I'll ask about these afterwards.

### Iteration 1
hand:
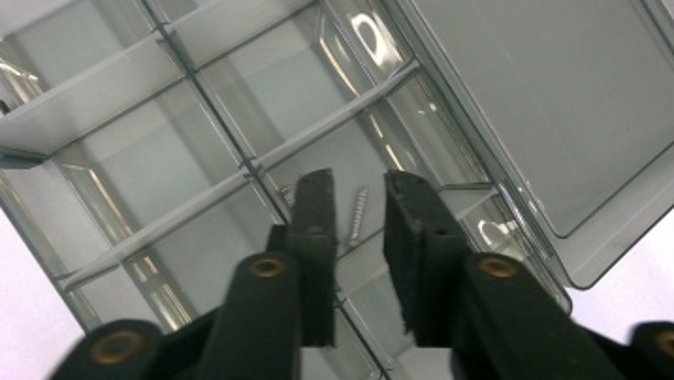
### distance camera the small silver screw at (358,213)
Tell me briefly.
Roughly 16.7 centimetres from the viewpoint.


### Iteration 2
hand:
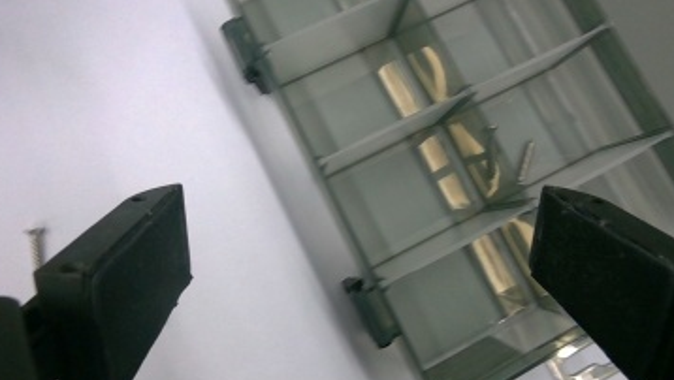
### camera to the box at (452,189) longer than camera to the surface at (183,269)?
Yes

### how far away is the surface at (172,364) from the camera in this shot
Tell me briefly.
It's 17.5 centimetres away.

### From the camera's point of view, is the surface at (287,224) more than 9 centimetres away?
Yes


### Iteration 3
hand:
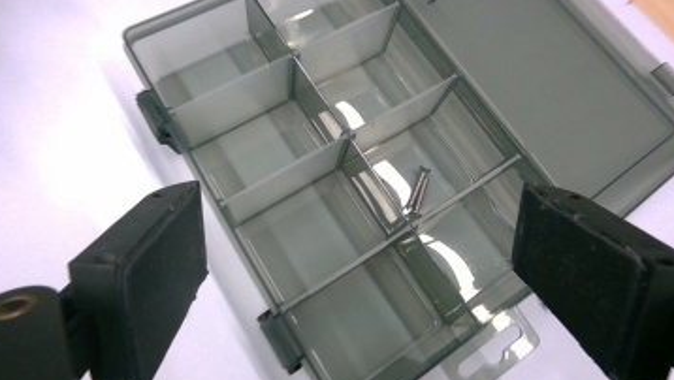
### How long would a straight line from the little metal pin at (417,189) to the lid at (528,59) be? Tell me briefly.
Best guess: 11.3 centimetres.

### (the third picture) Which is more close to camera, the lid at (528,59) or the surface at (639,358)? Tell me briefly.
The surface at (639,358) is closer to the camera.


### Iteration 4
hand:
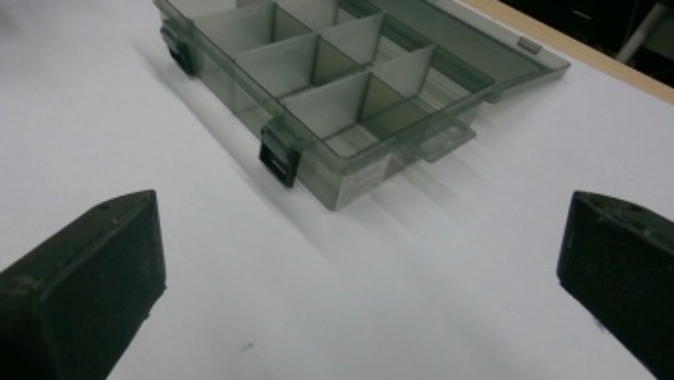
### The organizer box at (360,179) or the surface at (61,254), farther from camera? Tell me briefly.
The organizer box at (360,179) is further.

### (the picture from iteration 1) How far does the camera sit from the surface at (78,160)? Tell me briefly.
Around 15.1 centimetres.

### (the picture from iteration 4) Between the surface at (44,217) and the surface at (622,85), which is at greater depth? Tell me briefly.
It would be the surface at (622,85).

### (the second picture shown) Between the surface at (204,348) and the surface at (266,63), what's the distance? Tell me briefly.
Best guess: 12.4 centimetres.

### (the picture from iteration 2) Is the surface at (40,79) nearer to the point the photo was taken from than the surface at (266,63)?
No

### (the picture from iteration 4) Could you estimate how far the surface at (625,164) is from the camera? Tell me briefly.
Approximately 28.3 centimetres.

